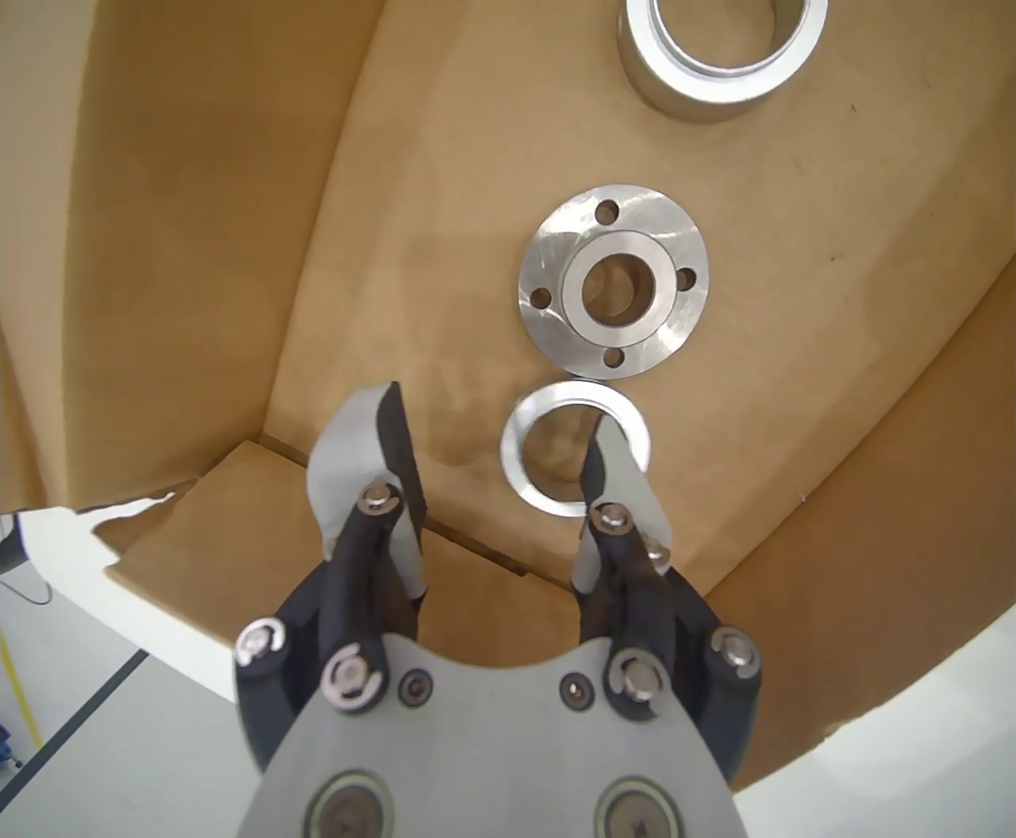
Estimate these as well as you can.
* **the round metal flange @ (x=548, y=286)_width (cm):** 5.5
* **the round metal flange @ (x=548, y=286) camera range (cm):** 11.5
